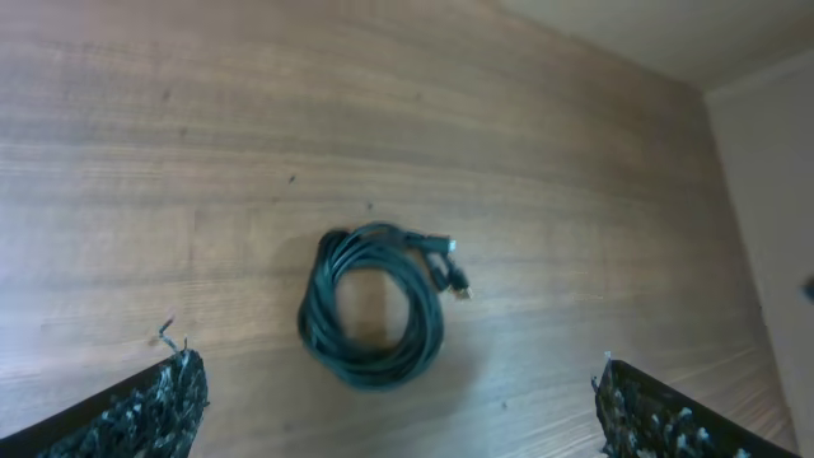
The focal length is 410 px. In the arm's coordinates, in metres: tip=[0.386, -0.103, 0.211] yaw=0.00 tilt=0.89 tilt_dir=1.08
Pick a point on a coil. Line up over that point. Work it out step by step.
Coil: at (370, 307)
Spot straight below the gripper: (238, 360)
Offset right in the image ≈ 0.099 m
Offset up in the image ≈ 0.043 m
Image right, in the arm's axes = (cos(yaw), sin(yaw)) = (cos(0.00), sin(0.00)) = (1.000, 0.000)
Image up, in the arm's axes = (-sin(yaw), cos(yaw)) = (0.000, 1.000)
Move = offset right * image right + offset up * image up = 0.099 * (1.000, 0.000) + 0.043 * (0.000, 1.000) = (0.099, 0.043) m
Goal = tip + move = (0.386, -0.103) + (0.099, 0.043) = (0.485, -0.060) m
Distance to move = sqrt(0.099^2 + 0.043^2) = 0.108 m
Already lined up (within 0.02 m)? 0.108 >= 0.02, so no
